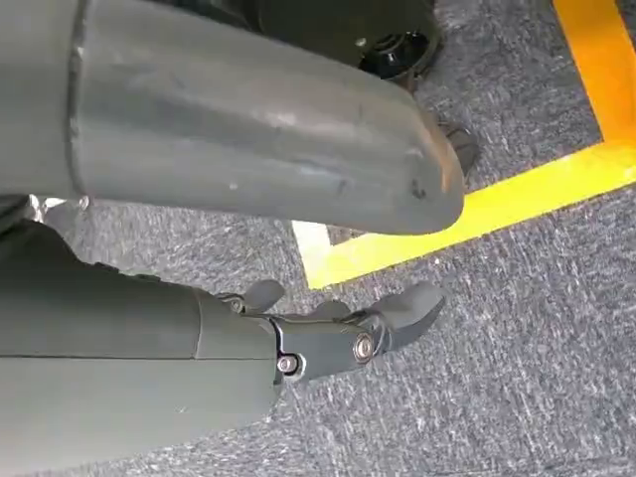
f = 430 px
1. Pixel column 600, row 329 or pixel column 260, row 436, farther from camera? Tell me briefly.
pixel column 260, row 436
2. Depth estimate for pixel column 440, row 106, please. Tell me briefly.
About 666 mm.
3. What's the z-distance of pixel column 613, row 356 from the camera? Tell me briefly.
The camera is 534 mm from pixel column 613, row 356.
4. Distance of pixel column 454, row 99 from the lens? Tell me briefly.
654 mm, roughly.
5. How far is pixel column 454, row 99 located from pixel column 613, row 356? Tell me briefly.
Roughly 417 mm in a straight line.
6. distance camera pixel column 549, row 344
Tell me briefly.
Estimated at 572 mm.
